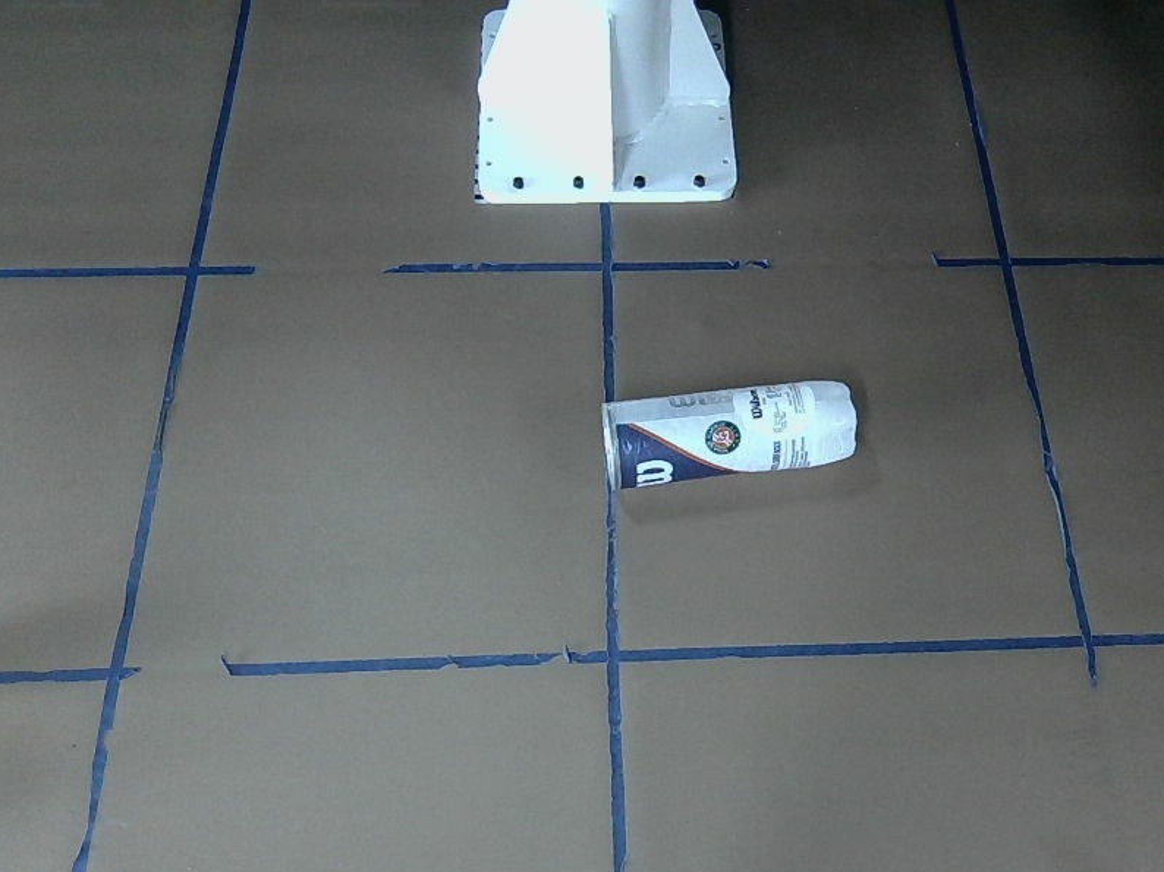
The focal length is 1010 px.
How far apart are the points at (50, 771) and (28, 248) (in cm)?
51.6
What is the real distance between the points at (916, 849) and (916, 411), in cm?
39.2
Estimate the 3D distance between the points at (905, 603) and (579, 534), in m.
0.287
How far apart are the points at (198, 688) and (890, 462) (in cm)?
61.6
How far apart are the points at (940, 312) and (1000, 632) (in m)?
0.331
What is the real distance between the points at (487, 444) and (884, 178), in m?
0.509
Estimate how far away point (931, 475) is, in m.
0.918
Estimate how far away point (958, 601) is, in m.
0.868
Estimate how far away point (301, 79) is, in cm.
107.3
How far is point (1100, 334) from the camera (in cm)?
98.6
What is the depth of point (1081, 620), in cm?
86.9
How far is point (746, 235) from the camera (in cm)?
101.5
